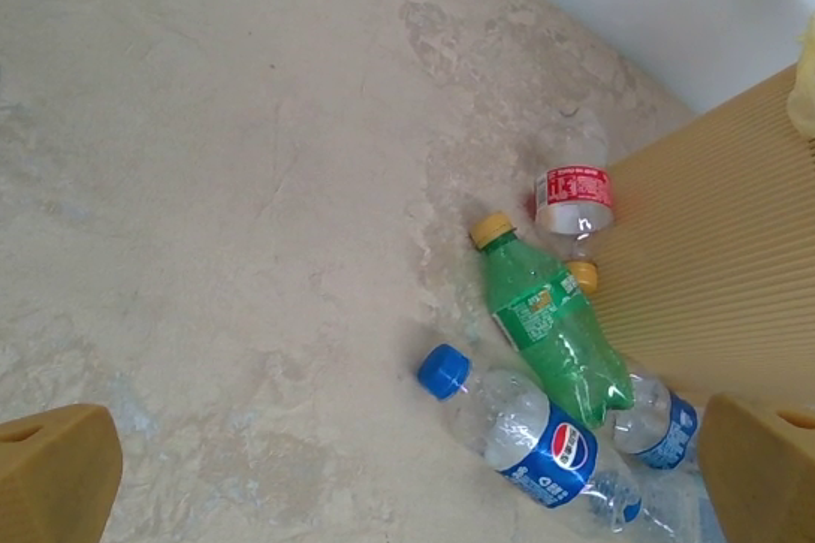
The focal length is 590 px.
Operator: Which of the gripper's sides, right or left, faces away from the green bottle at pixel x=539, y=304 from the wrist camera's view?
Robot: Left
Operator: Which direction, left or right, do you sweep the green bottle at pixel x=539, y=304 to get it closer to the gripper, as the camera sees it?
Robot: Left
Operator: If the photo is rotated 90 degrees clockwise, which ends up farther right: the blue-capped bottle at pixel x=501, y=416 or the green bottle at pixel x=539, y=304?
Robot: The green bottle
